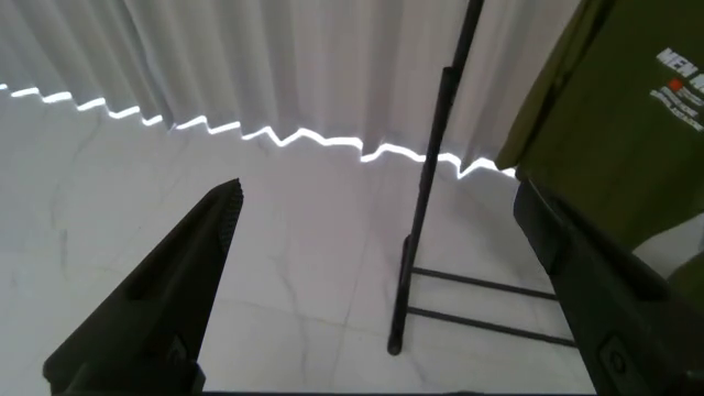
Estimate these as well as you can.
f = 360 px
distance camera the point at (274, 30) 4.3 feet
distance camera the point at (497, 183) 4.9 feet
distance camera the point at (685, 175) 1.9 feet
